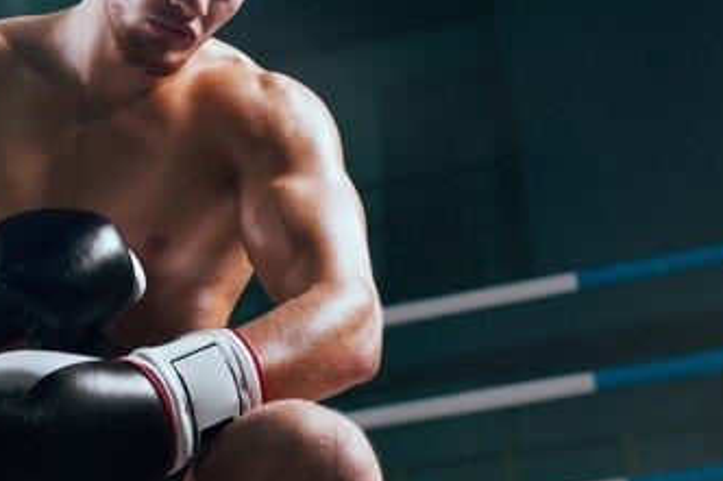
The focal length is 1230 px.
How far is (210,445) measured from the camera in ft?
4.26

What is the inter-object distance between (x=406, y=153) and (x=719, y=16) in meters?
2.46

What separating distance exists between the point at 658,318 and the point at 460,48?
192 cm

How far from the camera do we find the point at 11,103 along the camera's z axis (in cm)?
179

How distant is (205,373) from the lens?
1278mm

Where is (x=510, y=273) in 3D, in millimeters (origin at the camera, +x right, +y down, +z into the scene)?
(892, 192, 7500)

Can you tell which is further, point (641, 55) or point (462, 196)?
point (462, 196)

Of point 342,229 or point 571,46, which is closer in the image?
point 342,229

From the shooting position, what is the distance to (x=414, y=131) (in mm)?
7720

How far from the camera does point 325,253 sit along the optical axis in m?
1.56

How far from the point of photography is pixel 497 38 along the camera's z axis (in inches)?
264

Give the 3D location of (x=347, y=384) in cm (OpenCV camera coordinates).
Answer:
(-2, 17, 149)

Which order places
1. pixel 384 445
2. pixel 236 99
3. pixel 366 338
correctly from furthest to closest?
pixel 384 445, pixel 236 99, pixel 366 338

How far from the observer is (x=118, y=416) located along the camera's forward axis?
3.78ft

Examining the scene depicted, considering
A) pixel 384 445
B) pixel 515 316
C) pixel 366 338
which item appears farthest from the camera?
pixel 384 445

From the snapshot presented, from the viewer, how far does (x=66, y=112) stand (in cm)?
180

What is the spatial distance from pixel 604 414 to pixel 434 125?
2104 millimetres

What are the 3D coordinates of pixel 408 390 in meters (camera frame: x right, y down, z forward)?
(0.29, 0.94, 7.90)

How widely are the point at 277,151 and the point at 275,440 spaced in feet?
1.91

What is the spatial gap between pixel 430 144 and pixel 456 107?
1.76 ft

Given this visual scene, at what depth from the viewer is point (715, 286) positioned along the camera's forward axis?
6.42 metres

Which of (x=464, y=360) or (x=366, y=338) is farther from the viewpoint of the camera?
(x=464, y=360)

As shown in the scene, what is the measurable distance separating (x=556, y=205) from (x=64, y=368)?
556 centimetres
